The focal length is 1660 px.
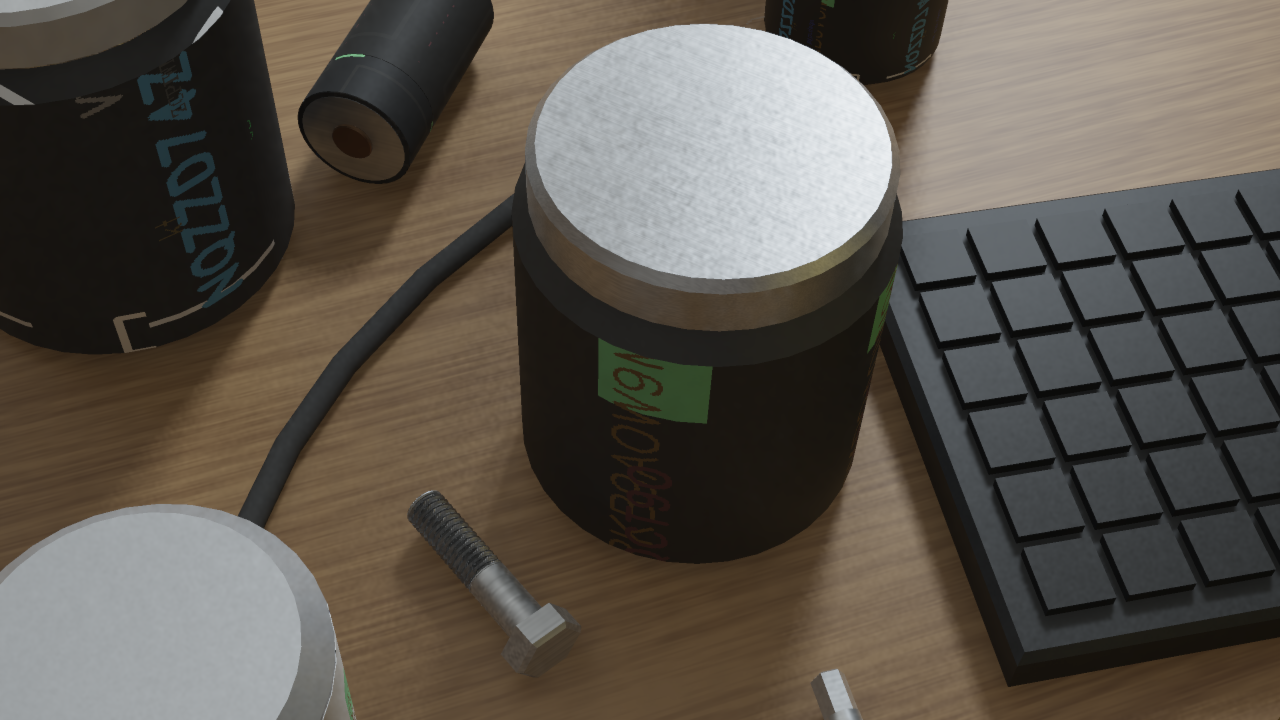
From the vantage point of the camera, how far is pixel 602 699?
1.202ft

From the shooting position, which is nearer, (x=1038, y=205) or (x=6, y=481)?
(x=6, y=481)

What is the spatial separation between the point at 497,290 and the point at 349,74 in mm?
69

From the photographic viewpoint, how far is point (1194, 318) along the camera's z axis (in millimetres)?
415

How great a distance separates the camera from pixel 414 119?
443 millimetres

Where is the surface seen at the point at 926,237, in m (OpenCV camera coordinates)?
(0.074, -0.032, 0.430)

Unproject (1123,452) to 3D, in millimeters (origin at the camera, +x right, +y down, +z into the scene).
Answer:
(114, 22, 393)

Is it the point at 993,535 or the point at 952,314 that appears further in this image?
the point at 952,314

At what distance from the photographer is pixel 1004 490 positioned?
382mm

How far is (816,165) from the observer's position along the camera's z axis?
0.33 m

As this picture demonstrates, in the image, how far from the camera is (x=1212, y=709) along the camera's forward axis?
369mm

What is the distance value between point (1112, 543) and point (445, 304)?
0.18 m

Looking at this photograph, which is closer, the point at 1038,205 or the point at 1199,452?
the point at 1199,452

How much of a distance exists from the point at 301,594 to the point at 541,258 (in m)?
0.12

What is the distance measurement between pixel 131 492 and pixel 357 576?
0.197ft

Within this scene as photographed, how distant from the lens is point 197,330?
0.42m

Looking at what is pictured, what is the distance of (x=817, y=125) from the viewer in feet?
1.10
